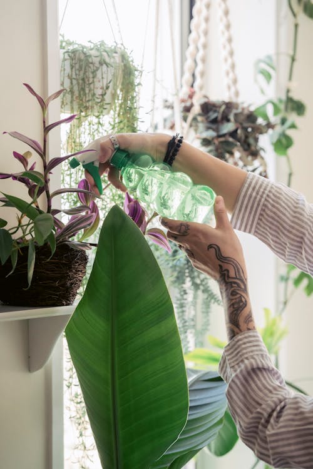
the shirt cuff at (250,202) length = 12 cm.
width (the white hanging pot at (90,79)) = 16 cm.
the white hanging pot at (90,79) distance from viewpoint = 162 cm.
